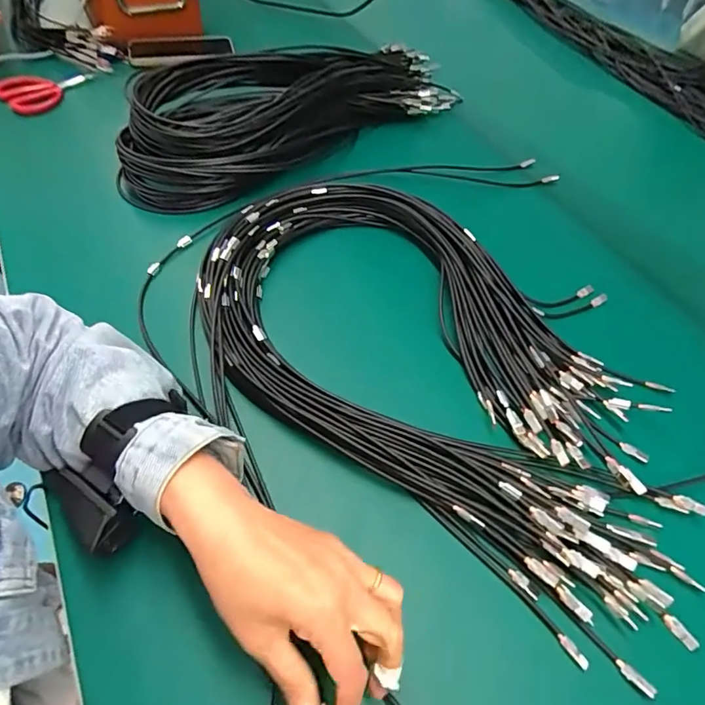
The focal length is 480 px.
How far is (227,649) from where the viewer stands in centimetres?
31.8

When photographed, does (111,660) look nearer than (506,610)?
Yes

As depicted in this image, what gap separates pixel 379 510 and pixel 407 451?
0.200 ft

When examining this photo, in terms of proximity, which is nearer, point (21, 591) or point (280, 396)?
point (21, 591)

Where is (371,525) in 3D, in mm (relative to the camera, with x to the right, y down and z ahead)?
(16, 145, 402)

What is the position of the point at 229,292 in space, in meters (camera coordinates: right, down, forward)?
(-0.120, -0.058, 0.469)

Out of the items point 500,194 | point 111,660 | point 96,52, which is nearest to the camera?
point 111,660

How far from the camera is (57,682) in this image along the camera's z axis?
351 mm

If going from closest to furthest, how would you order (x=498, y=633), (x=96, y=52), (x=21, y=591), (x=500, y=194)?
(x=21, y=591) < (x=498, y=633) < (x=500, y=194) < (x=96, y=52)

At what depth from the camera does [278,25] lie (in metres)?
0.978

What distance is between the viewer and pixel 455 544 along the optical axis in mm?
386

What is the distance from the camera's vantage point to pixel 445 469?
1.216 feet

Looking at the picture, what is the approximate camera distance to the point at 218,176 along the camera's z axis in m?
0.565

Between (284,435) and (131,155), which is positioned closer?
(284,435)

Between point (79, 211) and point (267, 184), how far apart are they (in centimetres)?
44.0

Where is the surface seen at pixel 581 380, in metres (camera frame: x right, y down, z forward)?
(0.209, 0.025, 0.440)

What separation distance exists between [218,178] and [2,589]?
45.2cm

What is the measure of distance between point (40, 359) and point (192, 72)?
0.528 metres

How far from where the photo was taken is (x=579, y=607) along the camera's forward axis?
12.76 inches

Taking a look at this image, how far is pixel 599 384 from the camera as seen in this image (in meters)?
0.437

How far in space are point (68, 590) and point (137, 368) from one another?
15.3 cm

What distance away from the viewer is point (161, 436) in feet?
0.976

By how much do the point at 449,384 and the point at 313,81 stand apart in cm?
44.8
